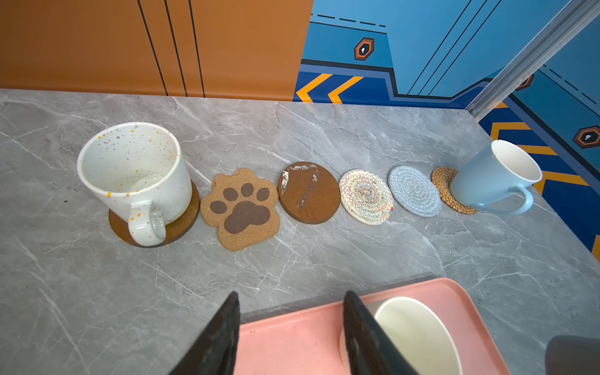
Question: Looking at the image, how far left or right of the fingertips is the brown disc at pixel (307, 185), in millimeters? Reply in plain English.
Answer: To line the gripper up with the brown disc at pixel (307, 185), it needs to move 29 mm to the right.

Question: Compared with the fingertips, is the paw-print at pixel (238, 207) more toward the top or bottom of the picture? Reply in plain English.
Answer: The paw-print at pixel (238, 207) is nearer the top of the picture than the fingertips.

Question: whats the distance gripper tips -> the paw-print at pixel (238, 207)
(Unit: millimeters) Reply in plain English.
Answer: The gap between the jaw tips and the paw-print at pixel (238, 207) is about 238 mm.

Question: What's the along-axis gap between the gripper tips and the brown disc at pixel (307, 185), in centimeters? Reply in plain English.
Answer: The gripper's remaining advance to be level with the brown disc at pixel (307, 185) is 25.7 cm.

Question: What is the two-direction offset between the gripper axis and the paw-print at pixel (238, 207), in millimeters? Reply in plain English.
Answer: The in-plane displacement from the gripper axis to the paw-print at pixel (238, 207) amounts to 78 mm to the left and 84 mm down.

